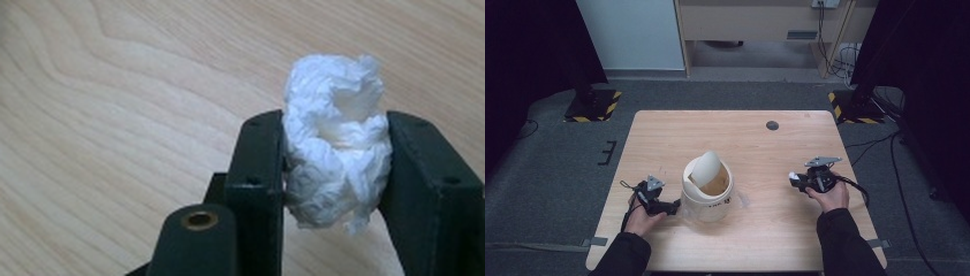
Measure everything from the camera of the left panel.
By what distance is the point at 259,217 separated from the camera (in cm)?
7.4

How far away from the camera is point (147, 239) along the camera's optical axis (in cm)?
16.1

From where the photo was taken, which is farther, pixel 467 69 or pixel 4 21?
pixel 4 21

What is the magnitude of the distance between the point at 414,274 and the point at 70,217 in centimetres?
12.9

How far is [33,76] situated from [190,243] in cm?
16.2

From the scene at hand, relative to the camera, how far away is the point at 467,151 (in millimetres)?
150

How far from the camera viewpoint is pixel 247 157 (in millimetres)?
83

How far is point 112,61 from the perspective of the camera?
19.7cm

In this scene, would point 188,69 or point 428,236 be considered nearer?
point 428,236

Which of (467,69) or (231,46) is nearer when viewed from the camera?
(467,69)

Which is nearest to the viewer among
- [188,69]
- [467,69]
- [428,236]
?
[428,236]

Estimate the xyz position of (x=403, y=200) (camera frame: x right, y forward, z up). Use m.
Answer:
(0.031, 0.084, -0.012)

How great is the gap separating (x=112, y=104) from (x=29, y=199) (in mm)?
46

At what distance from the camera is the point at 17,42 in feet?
0.693

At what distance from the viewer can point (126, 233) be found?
16.3 cm

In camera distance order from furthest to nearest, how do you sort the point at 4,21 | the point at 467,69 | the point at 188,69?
the point at 4,21 > the point at 188,69 > the point at 467,69

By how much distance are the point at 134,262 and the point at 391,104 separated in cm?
10.7

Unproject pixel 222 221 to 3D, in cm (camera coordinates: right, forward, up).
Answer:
(-0.3, 7.0, -1.3)

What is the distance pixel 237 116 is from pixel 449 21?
0.095 metres

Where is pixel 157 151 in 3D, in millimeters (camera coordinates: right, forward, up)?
(-32, 175, -5)

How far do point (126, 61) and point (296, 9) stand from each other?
7.6 centimetres

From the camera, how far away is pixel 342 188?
8.9 cm

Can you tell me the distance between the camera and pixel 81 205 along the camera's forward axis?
0.561ft
